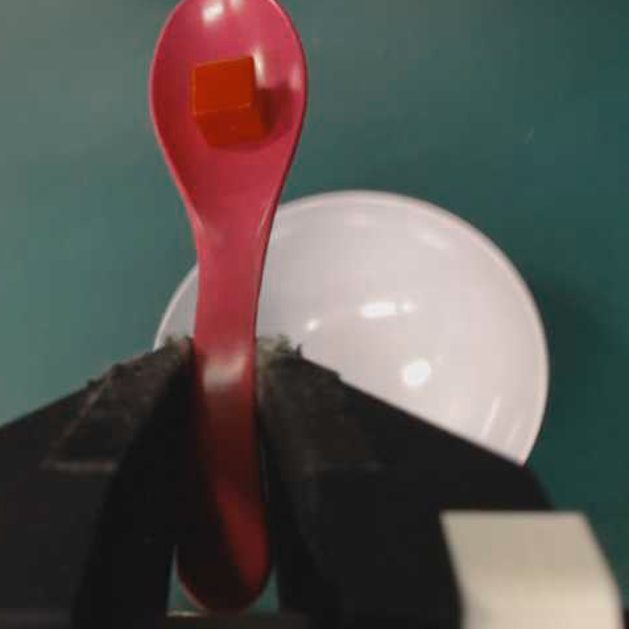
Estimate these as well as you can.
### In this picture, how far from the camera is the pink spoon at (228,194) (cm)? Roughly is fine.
17cm.

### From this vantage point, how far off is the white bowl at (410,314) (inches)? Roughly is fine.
15in.

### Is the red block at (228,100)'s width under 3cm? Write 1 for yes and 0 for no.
1

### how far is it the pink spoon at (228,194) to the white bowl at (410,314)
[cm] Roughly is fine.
23cm.

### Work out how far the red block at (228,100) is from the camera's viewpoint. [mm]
163mm.

